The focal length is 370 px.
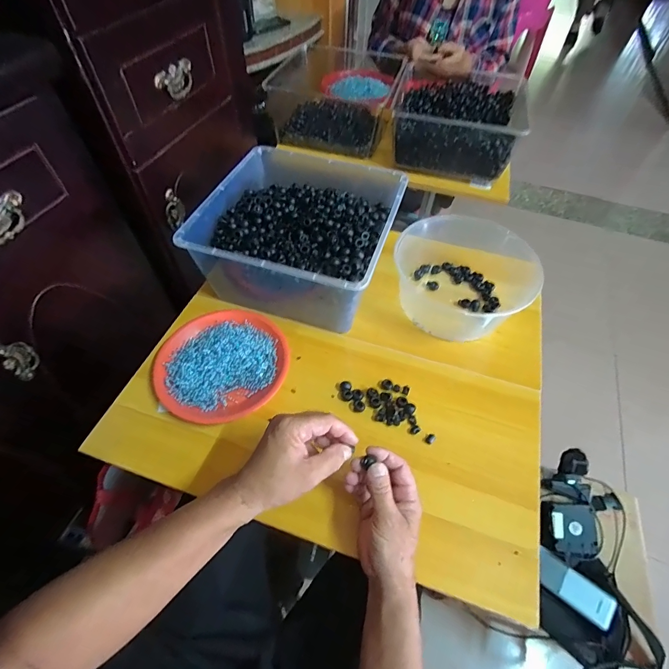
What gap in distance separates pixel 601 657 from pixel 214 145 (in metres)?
1.148

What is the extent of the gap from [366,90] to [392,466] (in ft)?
4.036

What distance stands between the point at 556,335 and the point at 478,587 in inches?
56.16

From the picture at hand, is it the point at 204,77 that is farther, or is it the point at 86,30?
the point at 204,77

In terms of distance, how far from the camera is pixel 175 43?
59.2cm

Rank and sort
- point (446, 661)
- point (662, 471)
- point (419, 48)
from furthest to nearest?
point (662, 471)
point (419, 48)
point (446, 661)

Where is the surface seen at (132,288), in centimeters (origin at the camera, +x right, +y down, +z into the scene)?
(-38.6, -8.7, 69.9)

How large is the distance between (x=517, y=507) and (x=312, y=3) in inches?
72.06

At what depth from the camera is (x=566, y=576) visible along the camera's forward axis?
2.051 ft

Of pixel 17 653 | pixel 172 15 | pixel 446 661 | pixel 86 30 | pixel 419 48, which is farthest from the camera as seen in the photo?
pixel 419 48

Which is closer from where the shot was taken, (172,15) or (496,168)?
(172,15)

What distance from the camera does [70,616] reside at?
11.72 inches

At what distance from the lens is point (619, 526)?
710 mm

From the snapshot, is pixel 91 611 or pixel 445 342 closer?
pixel 91 611

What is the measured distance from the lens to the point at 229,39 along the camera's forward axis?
0.705 meters

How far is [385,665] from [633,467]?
189.9 cm

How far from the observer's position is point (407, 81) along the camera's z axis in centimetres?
99.4

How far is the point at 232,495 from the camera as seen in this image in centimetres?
35.4

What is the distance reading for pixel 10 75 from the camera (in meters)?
0.414

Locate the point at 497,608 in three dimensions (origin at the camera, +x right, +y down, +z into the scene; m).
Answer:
(0.185, 0.311, 0.415)

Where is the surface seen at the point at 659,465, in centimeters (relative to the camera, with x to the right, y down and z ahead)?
(143.3, 57.8, 161.2)

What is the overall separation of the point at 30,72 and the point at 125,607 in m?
0.589

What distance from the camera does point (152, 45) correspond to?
0.555 meters
